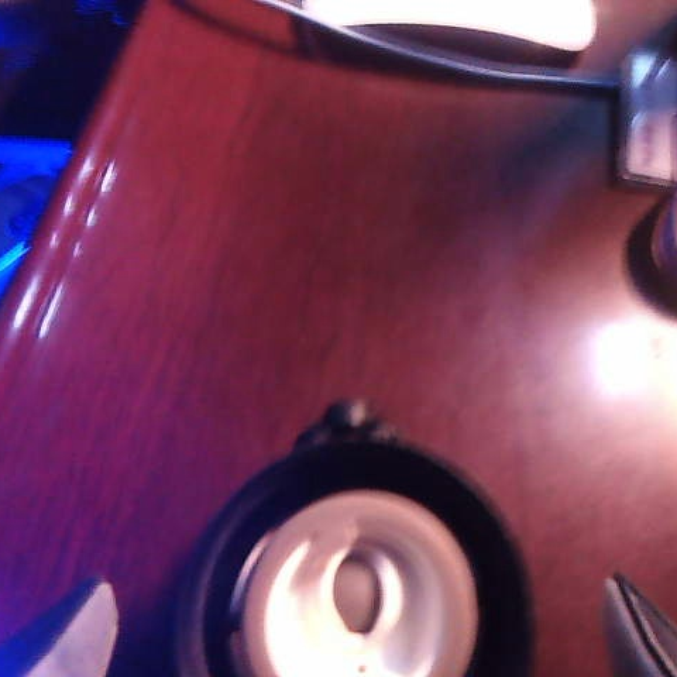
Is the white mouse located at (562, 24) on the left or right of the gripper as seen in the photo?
right
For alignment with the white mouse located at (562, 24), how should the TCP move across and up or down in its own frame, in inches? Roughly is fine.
2 to the right / 2 up
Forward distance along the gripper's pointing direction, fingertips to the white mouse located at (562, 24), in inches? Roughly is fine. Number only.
8
